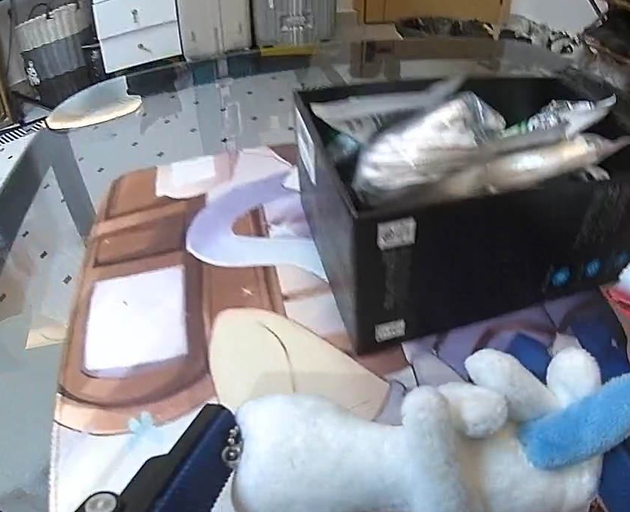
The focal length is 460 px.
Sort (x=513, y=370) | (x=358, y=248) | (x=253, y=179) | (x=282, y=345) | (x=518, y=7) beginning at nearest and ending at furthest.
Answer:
(x=513, y=370), (x=358, y=248), (x=282, y=345), (x=253, y=179), (x=518, y=7)

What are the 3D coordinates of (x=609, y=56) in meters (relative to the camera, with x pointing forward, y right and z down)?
(1.429, 1.125, -0.835)

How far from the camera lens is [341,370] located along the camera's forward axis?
0.189 meters

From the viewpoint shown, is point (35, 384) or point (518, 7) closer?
point (35, 384)

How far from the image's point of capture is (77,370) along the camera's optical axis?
196 mm

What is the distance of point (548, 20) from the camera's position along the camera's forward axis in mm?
1988

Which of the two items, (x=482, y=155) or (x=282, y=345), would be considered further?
(x=282, y=345)

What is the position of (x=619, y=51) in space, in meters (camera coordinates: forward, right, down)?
(1.329, 1.103, -0.811)

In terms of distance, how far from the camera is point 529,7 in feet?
6.894

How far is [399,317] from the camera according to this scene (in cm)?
18.3

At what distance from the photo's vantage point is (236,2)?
1.633 m

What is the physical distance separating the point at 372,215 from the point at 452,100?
0.067 meters

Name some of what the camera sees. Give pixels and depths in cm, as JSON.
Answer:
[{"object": "white plush toy", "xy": [413, 478], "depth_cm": 8.1}, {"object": "box", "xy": [488, 248], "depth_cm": 16.8}, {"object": "anime-print mat", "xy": [153, 306], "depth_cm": 22.5}]

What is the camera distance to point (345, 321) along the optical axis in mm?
199

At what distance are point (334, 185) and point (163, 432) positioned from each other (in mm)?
119

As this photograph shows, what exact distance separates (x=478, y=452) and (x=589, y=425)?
24 mm

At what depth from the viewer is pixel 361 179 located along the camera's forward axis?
0.168m

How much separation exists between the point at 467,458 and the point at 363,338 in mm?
104
